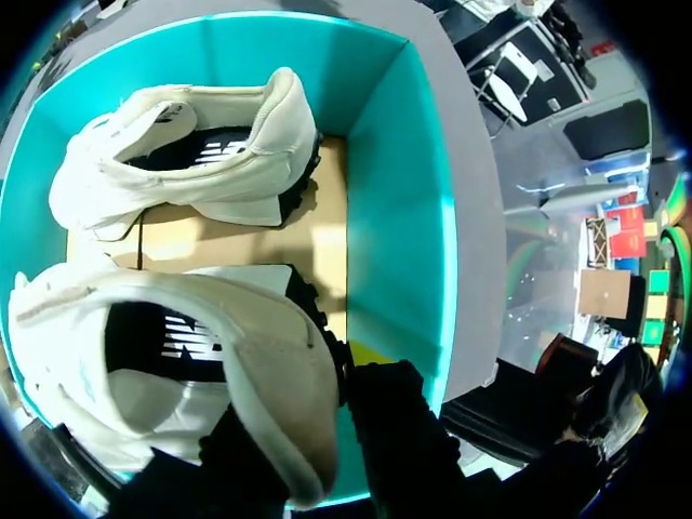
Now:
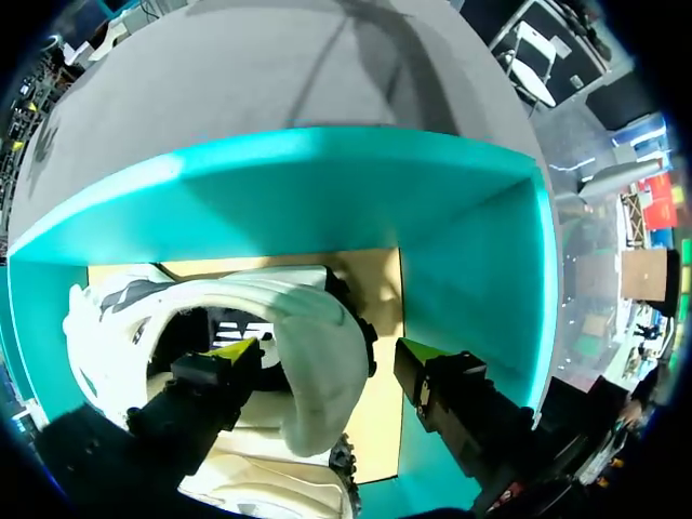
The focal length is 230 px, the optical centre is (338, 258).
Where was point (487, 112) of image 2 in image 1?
[435, 84]
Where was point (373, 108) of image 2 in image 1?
hidden
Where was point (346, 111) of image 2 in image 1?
hidden
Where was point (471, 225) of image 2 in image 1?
[385, 83]
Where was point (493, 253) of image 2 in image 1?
[395, 84]
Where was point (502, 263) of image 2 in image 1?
[399, 84]
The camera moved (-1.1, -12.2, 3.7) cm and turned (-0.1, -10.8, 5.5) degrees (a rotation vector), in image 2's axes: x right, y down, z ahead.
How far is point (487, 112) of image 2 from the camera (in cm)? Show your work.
Same point in image 1: (435, 84)
Lens distortion: too large to triangulate
Depth by eye ~ 20.9 cm
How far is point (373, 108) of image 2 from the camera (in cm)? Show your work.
Same point in image 1: hidden, so can't triangulate
Depth by eye ~ 19.3 cm
